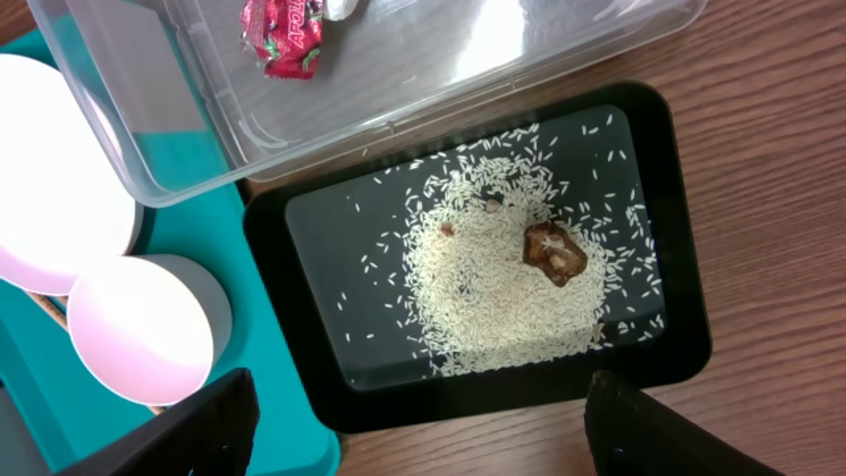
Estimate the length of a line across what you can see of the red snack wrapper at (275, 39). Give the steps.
True span ~ 4.4 cm
Edge pixels: (245, 39), (320, 39)
Span in pixels = 320 - 245 = 75 px
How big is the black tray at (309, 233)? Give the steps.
True span ~ 27.2 cm
Edge pixels: (288, 341), (688, 220)
Span in pixels = sqrt((688 - 288)**2 + (341 - 220)**2) = 418 px
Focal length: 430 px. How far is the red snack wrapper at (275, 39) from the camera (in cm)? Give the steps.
Distance = focal length * true span / span in pixels = 430 * 4.4 / 75 = 25.2 cm
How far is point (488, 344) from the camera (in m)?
0.320
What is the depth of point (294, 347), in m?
0.310
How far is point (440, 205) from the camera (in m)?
0.302
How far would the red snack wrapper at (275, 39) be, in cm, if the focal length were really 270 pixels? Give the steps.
Distance = focal length * true span / span in pixels = 270 * 4.4 / 75 = 15.8 cm
